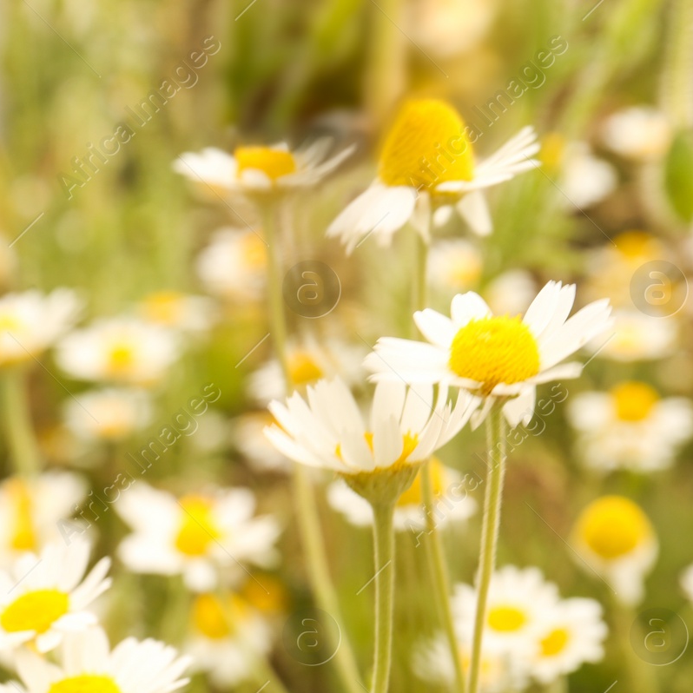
**Question:** Roughly how long would you say the chamomile flower at (496, 349) is? Use a full sentence.
**Answer:** Based on the photo, the length of the chamomile flower at (496, 349) is estimated at 0.9 inches.

**Question:** Give me the depth of the chamomile flower at (496, 349). Use a full sentence.
**Answer:** Relative to the camera, the chamomile flower at (496, 349) sits at a depth of 5.2 inches.

**Question:** Using depth, how far is the chamomile flower at (496, 349) from the yellow disc floret at (426, 148)? Reply in plain English.
**Answer:** Straight-line distance, the chamomile flower at (496, 349) to the yellow disc floret at (426, 148): 1.0 inches.

